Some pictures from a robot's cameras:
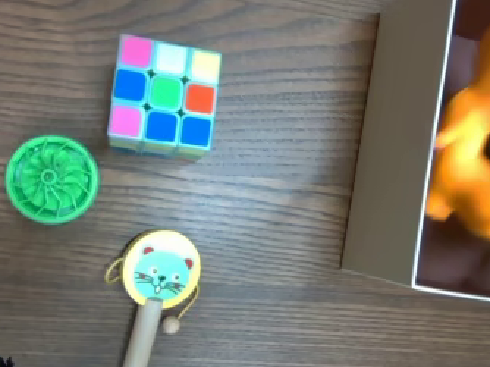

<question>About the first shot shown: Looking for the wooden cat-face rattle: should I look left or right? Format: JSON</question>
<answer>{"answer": "left"}</answer>
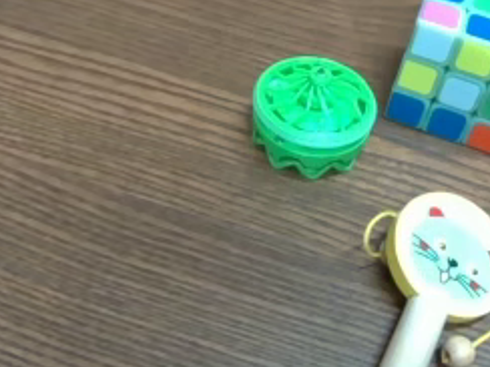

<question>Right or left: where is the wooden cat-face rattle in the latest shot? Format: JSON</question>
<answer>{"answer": "right"}</answer>
